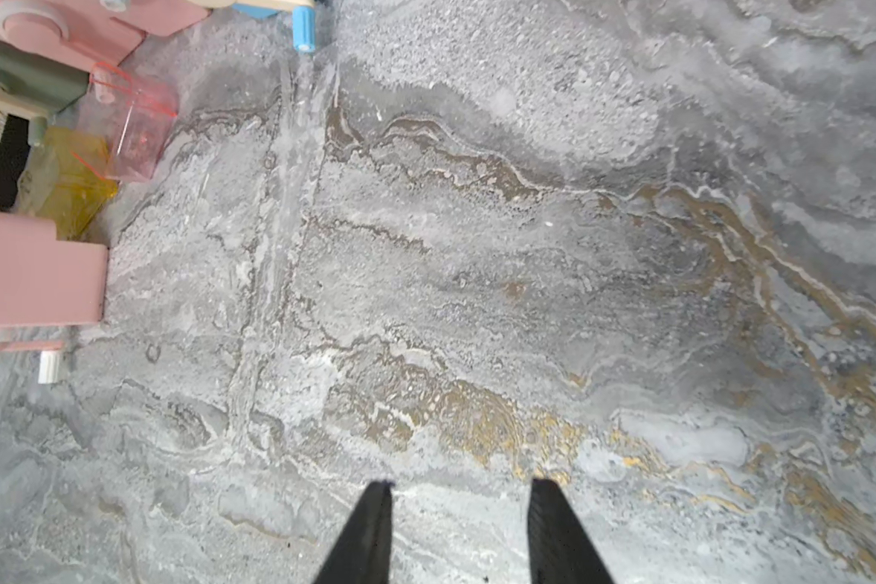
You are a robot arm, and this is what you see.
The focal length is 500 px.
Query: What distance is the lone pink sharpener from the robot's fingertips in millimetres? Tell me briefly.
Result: roughly 329 millimeters
